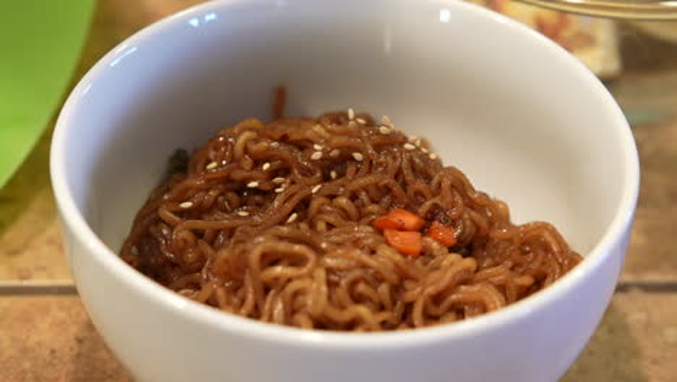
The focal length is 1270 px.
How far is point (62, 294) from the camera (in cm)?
37.0
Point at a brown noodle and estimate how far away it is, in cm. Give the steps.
Location: (321, 232)
Edges: (143, 210), (577, 258)
Size in the image = √((577 - 143)² + (258 - 210)²) = 437 px
Physical size ≈ 11.2 cm
Distance = focal length × physical size / size in the image = 1270 × 11.2 / 437 = 32.5 cm
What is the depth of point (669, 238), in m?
0.390
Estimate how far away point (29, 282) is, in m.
0.373
